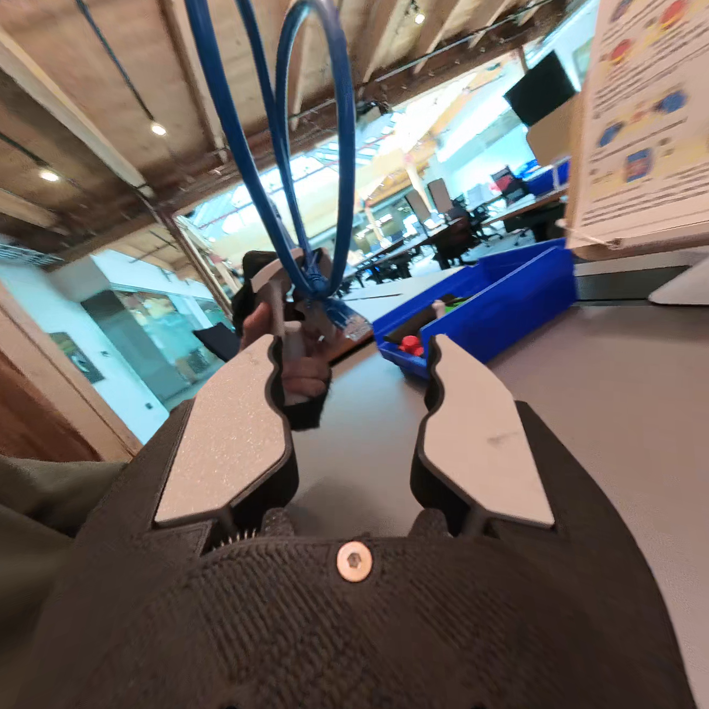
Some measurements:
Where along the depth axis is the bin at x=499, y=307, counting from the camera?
Close to 42.6 centimetres.

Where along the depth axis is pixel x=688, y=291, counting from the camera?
Close to 35.6 centimetres.

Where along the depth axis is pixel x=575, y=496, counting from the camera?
Close to 6.4 centimetres.

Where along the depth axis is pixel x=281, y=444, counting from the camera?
Close to 7.6 centimetres.

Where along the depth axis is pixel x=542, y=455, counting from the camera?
Close to 7.3 centimetres.

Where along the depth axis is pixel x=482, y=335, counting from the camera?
Close to 43.0 centimetres.

